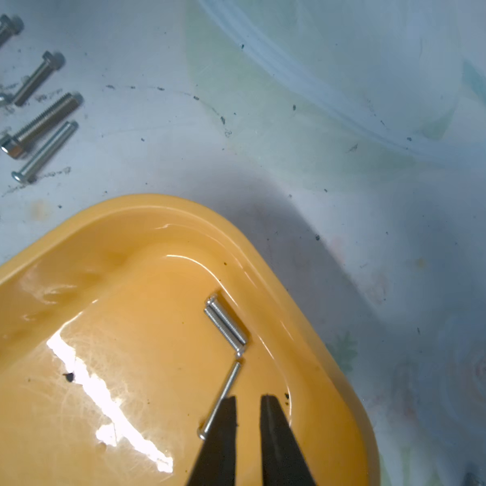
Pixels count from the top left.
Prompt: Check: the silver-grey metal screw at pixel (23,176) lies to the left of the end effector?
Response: Yes.

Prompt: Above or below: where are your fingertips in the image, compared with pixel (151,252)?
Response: Below.

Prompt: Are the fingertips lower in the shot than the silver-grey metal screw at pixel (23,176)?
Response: Yes.

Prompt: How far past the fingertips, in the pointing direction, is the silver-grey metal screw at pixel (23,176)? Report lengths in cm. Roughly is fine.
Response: 10 cm.

